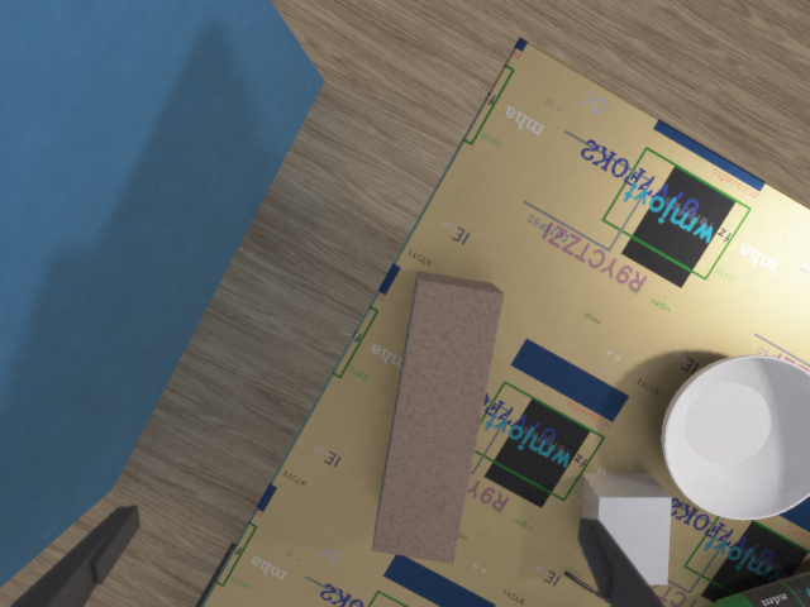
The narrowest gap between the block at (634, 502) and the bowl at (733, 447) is 0.008 m.
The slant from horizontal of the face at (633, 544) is 0 deg.
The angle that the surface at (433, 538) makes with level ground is 0 deg.
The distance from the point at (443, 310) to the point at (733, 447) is 0.234 m.
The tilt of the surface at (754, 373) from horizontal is 36 deg.
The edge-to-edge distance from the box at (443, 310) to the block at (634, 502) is 0.087 m.
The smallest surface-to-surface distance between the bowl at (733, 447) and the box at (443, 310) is 0.121 m.
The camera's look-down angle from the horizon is 82 deg.
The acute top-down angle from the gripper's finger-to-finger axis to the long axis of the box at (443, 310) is 82 deg.
